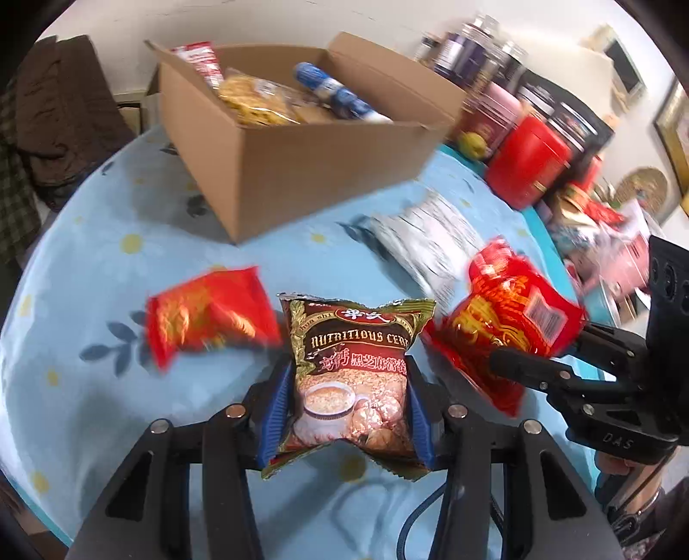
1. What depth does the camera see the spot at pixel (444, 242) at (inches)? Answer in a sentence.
The z-distance from the camera to the spot at pixel (444, 242) is 7.3 in.
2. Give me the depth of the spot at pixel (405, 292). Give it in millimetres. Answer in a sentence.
The distance between the lens and the spot at pixel (405, 292) is 187 mm.
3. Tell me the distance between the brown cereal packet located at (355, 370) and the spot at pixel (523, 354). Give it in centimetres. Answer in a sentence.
Measured in 3D, the distance from the brown cereal packet located at (355, 370) to the spot at pixel (523, 354) is 9.8 cm.
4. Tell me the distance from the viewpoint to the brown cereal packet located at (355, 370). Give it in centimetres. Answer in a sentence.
Seen from the camera, the brown cereal packet located at (355, 370) lies at a depth of 9.4 cm.
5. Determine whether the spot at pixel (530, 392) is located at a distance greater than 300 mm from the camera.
No.
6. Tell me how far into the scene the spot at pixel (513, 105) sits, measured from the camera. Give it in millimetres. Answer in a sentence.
The spot at pixel (513, 105) has a depth from the camera of 325 mm.
